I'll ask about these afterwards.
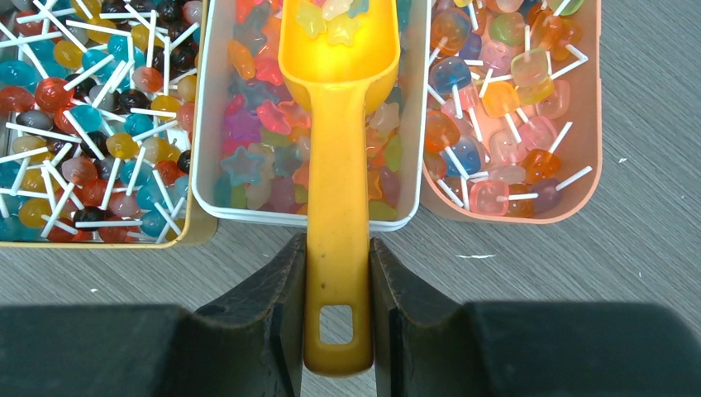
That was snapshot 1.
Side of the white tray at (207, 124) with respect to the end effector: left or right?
Left
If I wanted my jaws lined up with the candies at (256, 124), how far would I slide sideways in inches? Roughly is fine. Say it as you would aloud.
Left by two inches
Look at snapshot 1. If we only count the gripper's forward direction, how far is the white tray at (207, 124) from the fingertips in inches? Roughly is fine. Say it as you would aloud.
Two inches
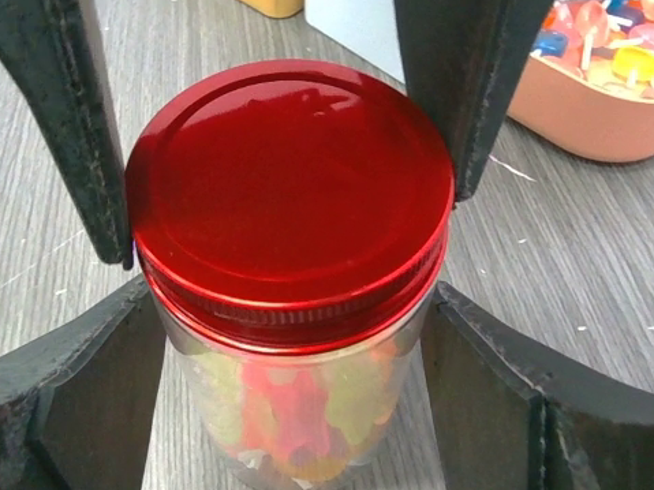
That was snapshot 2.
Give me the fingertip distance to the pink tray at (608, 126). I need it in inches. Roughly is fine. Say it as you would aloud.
Seven inches
